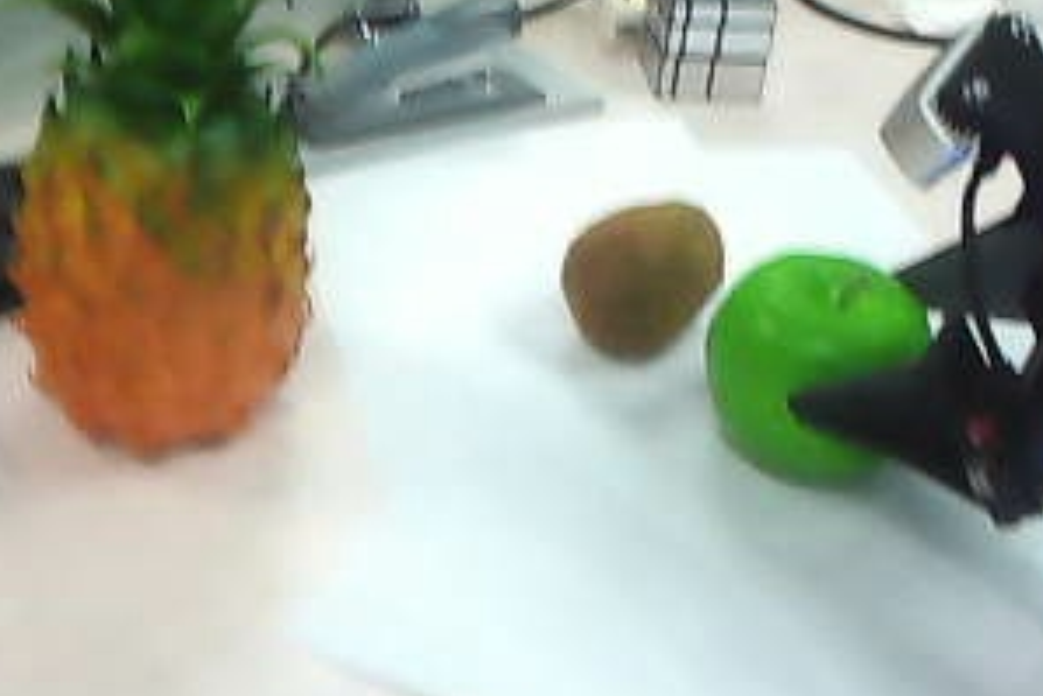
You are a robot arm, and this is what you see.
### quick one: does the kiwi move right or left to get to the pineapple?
left

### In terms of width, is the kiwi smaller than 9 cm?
yes

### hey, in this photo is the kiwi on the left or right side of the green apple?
left

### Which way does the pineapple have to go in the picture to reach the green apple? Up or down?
down

